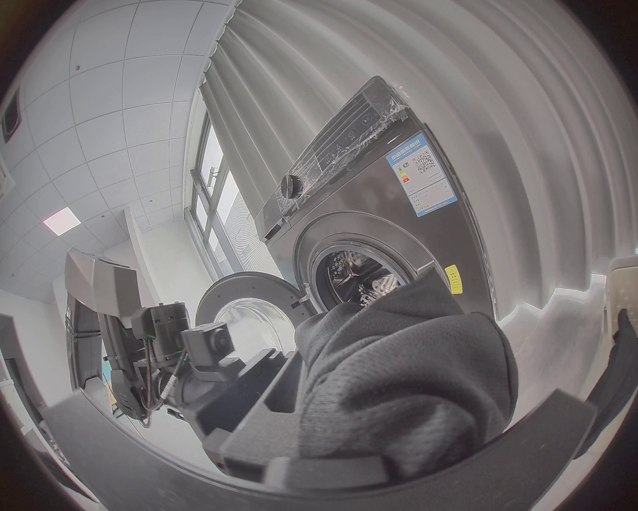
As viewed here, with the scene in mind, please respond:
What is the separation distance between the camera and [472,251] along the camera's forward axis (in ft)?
0.68

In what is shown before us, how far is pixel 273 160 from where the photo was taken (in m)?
0.97

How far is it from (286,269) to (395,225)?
409 millimetres

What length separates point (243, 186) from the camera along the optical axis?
4.042 feet

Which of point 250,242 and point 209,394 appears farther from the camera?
point 250,242

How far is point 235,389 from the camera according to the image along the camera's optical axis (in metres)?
0.09

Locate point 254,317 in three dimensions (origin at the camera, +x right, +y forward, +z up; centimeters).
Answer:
(-20.3, 50.5, -19.6)

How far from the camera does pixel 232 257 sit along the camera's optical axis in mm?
2589

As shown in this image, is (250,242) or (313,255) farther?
(250,242)

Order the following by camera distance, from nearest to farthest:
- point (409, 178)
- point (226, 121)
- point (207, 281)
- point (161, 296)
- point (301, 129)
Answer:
point (409, 178) → point (301, 129) → point (226, 121) → point (161, 296) → point (207, 281)

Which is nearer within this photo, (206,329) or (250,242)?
(206,329)

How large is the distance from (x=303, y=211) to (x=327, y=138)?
0.580 ft

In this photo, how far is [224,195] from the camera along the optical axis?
7.153ft

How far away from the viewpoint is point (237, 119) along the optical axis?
3.378ft

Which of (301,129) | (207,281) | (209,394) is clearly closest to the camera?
(209,394)

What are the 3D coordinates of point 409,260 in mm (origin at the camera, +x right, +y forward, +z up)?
(166, 295, -11)

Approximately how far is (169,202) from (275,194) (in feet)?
12.34

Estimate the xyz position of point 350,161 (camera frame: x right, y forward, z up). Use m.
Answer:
(0.055, 0.280, 0.165)

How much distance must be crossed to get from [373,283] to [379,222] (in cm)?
50.8

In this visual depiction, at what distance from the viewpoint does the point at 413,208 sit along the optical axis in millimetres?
247

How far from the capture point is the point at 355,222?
33.8 centimetres

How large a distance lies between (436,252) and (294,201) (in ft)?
1.06

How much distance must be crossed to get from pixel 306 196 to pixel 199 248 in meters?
4.00
